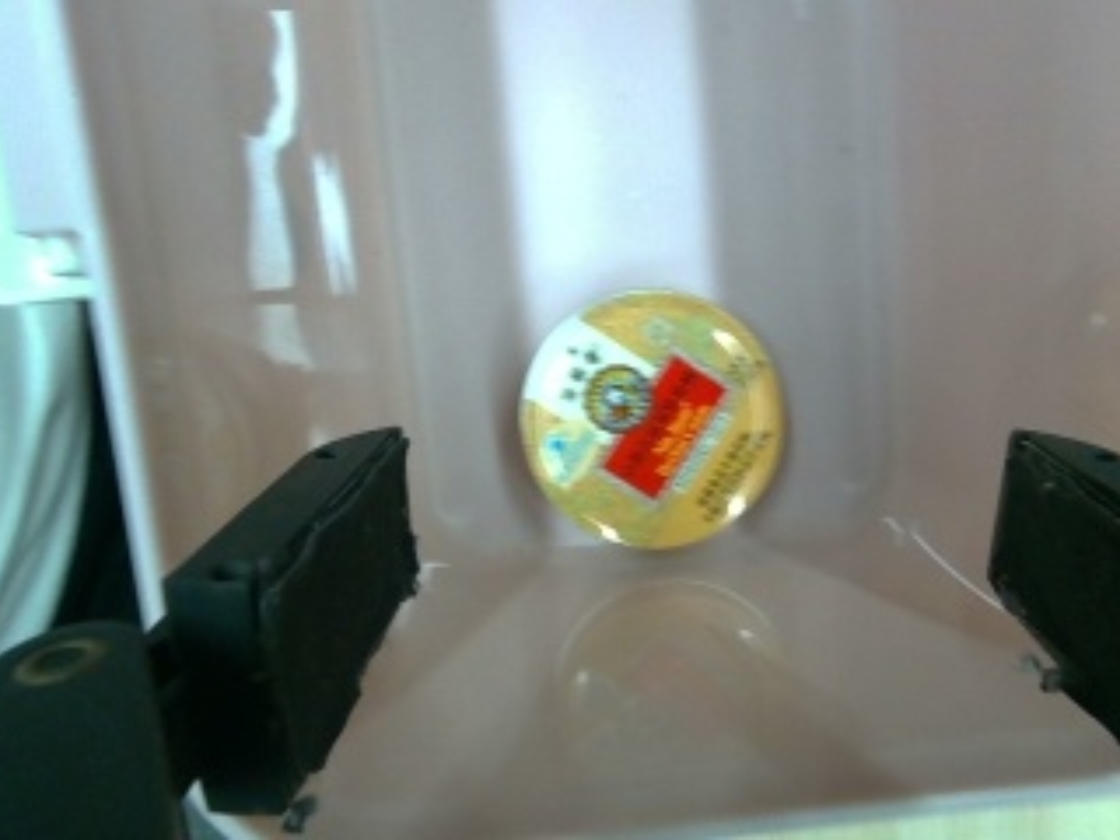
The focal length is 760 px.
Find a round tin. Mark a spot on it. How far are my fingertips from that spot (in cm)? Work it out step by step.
Where the fingertips would meet: pixel (692, 463), depth ~ 11.2 cm
Round tin: pixel (649, 418), depth ~ 20.3 cm
Forward = object depth - fingertip depth = 20.3 - 11.2 = 9.1 cm
Right of the fingertips ~ -0.4 cm
Down from the fingertips ~ -0.7 cm
Distance = sqrt(forward**2 + right**2 + down**2) = sqrt(9.1**2 + (-0.4)**2 + (-0.7)**2) = 9.1 cm
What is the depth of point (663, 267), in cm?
22.2
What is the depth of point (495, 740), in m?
0.13
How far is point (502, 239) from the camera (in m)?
0.22
